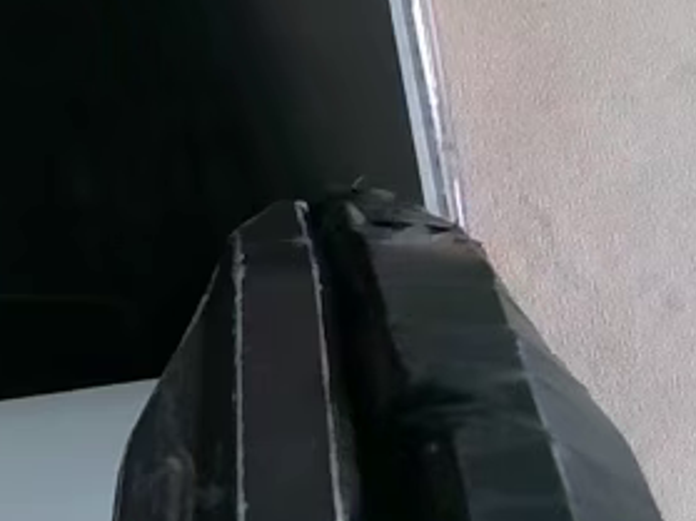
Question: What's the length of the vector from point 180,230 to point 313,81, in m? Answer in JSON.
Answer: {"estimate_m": 0.022}

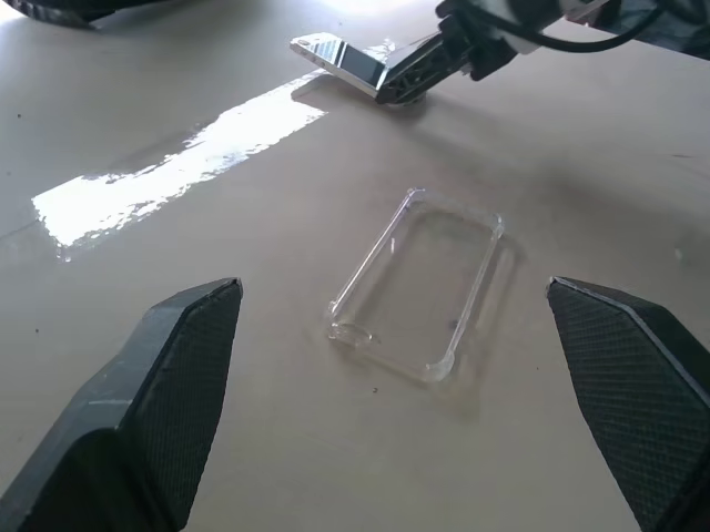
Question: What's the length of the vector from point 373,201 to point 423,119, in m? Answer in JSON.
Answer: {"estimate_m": 0.121}

